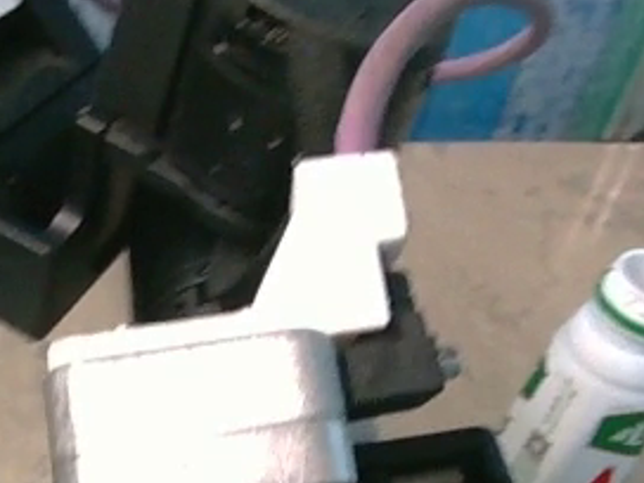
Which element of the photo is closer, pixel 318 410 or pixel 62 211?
pixel 318 410

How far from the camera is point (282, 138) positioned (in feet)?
0.650

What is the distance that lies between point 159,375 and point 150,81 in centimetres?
10.3

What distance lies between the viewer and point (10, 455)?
0.476m

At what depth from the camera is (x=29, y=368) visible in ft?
1.719

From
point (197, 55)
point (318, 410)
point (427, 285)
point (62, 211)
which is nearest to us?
point (318, 410)

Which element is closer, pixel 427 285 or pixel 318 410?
pixel 318 410

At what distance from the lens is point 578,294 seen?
2.247 ft

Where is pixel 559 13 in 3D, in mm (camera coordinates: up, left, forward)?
(200, -209, 841)

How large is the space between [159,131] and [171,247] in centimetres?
3.3

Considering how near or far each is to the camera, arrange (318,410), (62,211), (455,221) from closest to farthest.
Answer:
1. (318,410)
2. (62,211)
3. (455,221)

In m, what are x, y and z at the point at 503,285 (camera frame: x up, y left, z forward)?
(-0.032, -0.130, 0.674)

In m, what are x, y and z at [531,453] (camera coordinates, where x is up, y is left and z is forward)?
(-0.093, -0.092, 0.407)

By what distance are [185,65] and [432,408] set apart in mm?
398

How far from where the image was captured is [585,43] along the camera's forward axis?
0.875 metres

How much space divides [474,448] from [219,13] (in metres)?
0.104

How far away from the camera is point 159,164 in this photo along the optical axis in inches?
8.62

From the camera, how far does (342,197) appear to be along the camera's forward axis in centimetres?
14.8

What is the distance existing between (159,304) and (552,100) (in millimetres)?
741

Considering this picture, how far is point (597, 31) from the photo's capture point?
2.856ft

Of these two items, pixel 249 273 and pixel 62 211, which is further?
pixel 62 211

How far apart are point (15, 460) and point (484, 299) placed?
0.338m

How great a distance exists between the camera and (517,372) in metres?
0.605
